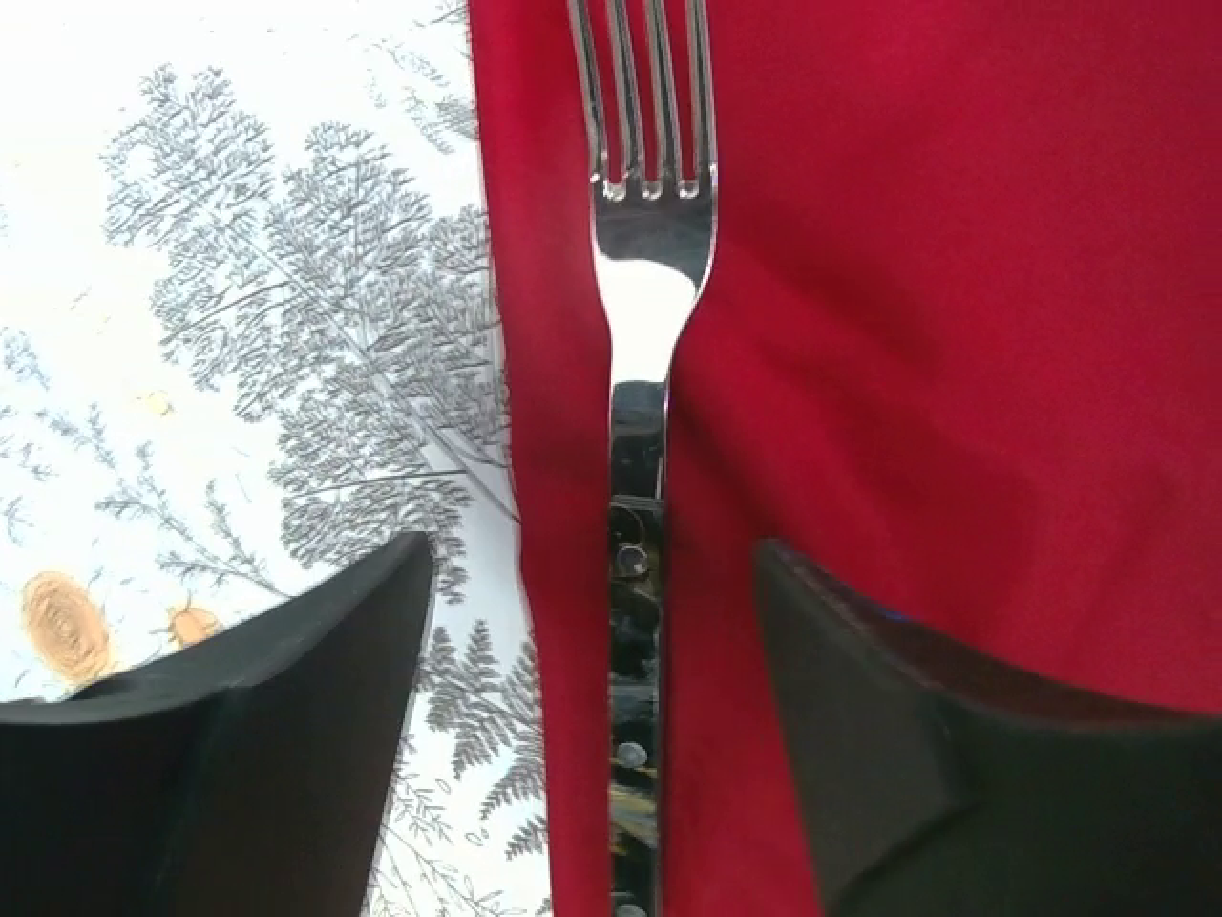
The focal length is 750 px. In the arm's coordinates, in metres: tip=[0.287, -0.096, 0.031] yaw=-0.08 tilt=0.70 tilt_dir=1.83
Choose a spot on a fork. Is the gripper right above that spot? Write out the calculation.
Fork: pixel (652, 211)
Where the gripper would land: (597, 546)
Offset right in the image ~ 0.010 m
Offset up in the image ~ 0.066 m
Image right, in the arm's axes = (cos(yaw), sin(yaw)) = (cos(-0.08), sin(-0.08)) = (0.997, -0.080)
Image up, in the arm's axes = (-sin(yaw), cos(yaw)) = (0.080, 0.997)
Move = offset right * image right + offset up * image up = 0.010 * (0.997, -0.080) + 0.066 * (0.080, 0.997) = (0.015, 0.065) m
Goal = tip + move = (0.287, -0.096) + (0.015, 0.065) = (0.302, -0.031) m
Length of the move = sqrt(0.015**2 + 0.065**2) = 0.067 m
Lined up (within 0.02 m)? 0.067 >= 0.02, so no
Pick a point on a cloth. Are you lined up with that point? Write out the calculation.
Cloth: pixel (948, 367)
Where the gripper would land: (597, 546)
Offset right in the image ~ 0.063 m
Offset up in the image ~ 0.038 m
Image right, in the arm's axes = (cos(yaw), sin(yaw)) = (cos(-0.08), sin(-0.08)) = (0.997, -0.080)
Image up, in the arm's axes = (-sin(yaw), cos(yaw)) = (0.080, 0.997)
Move = offset right * image right + offset up * image up = 0.063 * (0.997, -0.080) + 0.038 * (0.080, 0.997) = (0.066, 0.033) m
Goal = tip + move = (0.287, -0.096) + (0.066, 0.033) = (0.353, -0.063) m
Length of the move = sqrt(0.066**2 + 0.033**2) = 0.074 m
Lined up (within 0.02 m)? 0.074 >= 0.02, so no
